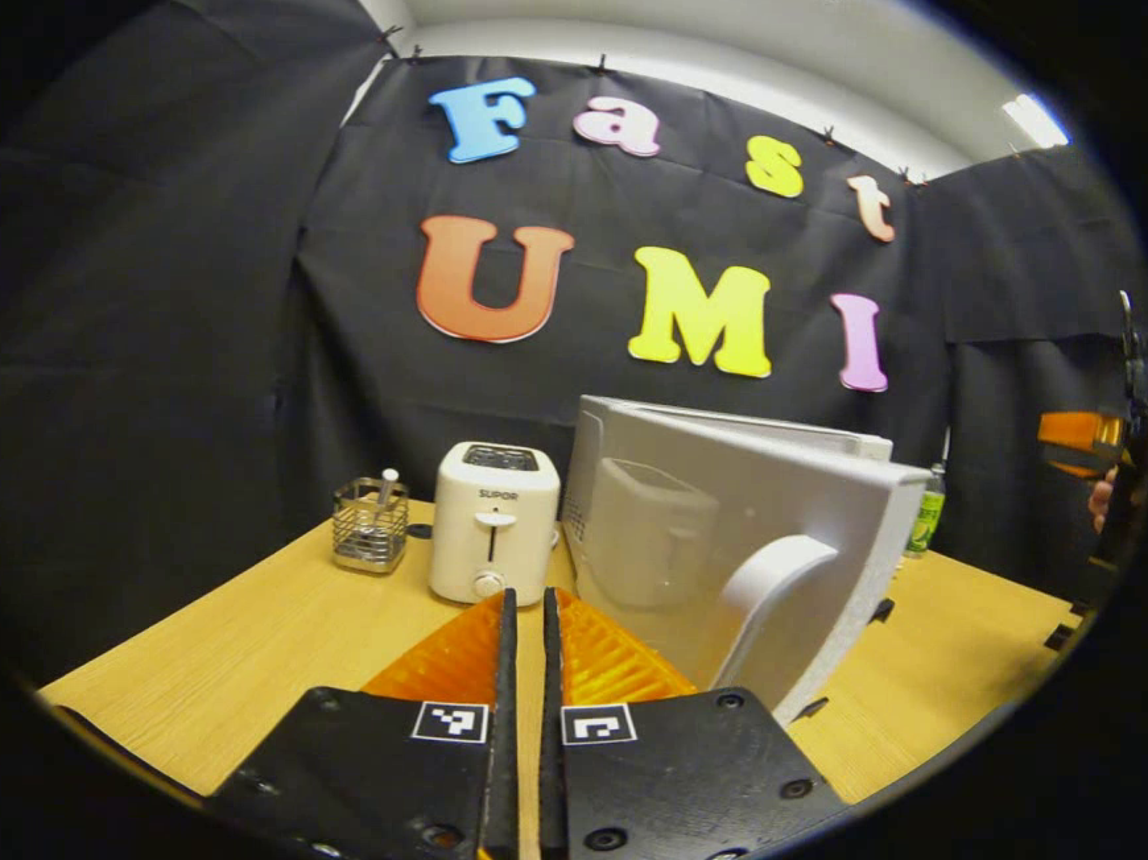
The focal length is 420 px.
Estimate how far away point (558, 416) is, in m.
0.789
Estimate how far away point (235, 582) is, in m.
0.294
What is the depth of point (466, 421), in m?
0.768
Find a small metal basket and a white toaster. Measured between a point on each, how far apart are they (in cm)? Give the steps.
Small metal basket: at (371, 520), depth ≈ 40.3 cm
White toaster: at (500, 483), depth ≈ 37.0 cm
Offset in the image plane ≈ 15.3 cm
Depth offset = 40.3 − 37.0 = 3.3 cm
Straight-line distance = √(offset in the image plane² + depth offset²) = √(15.3² + 3.3²) = 15.7 cm
